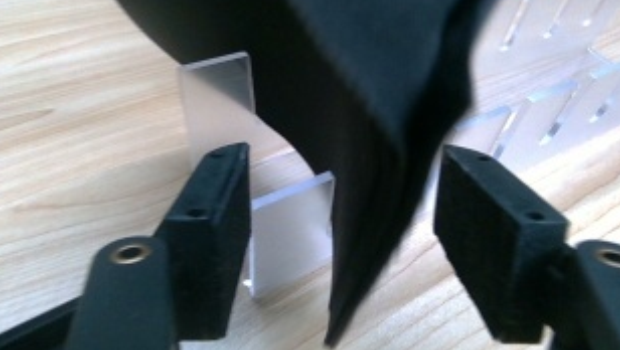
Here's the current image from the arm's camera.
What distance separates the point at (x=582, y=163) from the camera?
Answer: 27.7 centimeters
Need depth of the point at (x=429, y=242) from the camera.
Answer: 23.6 centimeters
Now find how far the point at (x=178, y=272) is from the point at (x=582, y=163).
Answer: 28.1 centimeters
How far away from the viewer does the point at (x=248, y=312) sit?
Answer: 19.3 centimeters
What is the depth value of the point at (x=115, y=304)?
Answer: 5.8 centimeters
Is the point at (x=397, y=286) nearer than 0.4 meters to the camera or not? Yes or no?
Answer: yes
